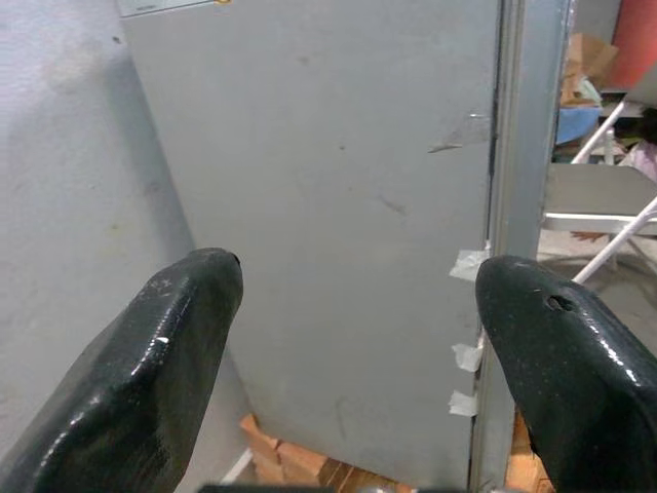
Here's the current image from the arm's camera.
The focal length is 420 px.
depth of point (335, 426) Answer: ~675 mm
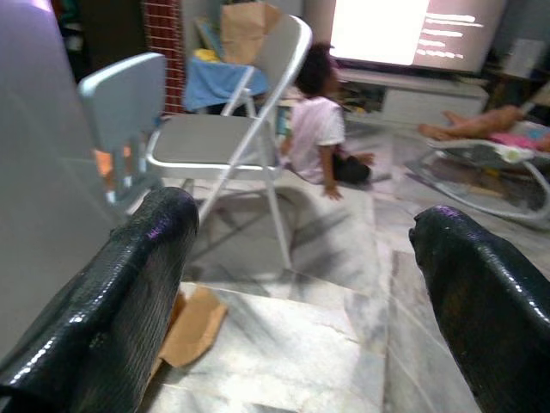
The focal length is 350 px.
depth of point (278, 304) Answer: ~1062 mm
